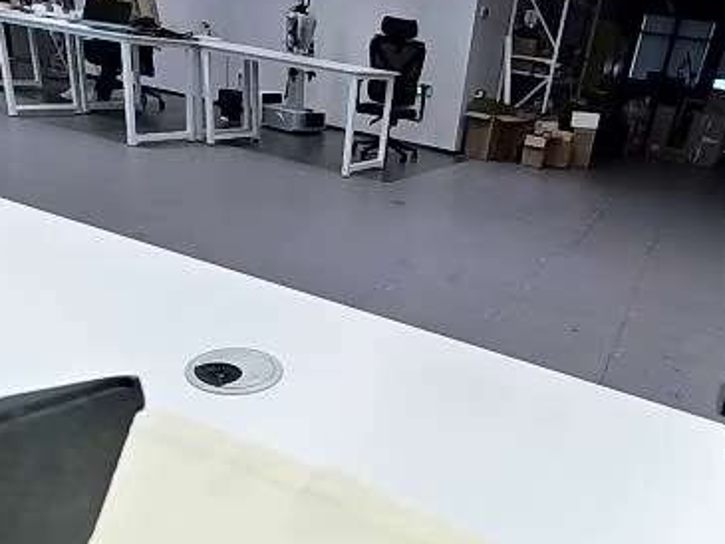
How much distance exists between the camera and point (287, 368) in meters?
0.41

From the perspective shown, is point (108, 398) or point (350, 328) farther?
point (350, 328)

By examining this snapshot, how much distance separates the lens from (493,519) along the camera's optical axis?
0.27m

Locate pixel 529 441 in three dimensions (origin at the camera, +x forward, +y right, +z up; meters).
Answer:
(0.336, 0.097, -0.099)

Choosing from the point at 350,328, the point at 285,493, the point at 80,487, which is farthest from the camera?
the point at 350,328

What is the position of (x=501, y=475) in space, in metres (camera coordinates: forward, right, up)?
(0.305, 0.074, -0.108)

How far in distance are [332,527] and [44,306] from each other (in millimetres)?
308

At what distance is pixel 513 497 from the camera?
0.947ft

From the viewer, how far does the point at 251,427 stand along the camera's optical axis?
0.34 metres

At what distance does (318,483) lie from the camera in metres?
0.29

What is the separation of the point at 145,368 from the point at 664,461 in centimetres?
32.4

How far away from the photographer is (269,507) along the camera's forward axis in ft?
0.91

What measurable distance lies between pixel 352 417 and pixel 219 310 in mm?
176

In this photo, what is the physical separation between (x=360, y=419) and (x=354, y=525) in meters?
0.09

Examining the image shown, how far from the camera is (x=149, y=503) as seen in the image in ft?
0.91

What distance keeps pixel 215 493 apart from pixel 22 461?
0.23m

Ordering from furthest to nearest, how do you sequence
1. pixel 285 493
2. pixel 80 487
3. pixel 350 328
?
pixel 350 328 → pixel 285 493 → pixel 80 487

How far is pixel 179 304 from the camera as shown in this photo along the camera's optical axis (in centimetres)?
48.9

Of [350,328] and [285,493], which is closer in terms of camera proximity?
[285,493]

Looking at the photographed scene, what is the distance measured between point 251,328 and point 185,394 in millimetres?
97

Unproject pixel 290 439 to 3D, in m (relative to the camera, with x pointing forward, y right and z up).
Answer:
(0.331, -0.040, -0.093)

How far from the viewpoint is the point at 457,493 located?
0.951ft
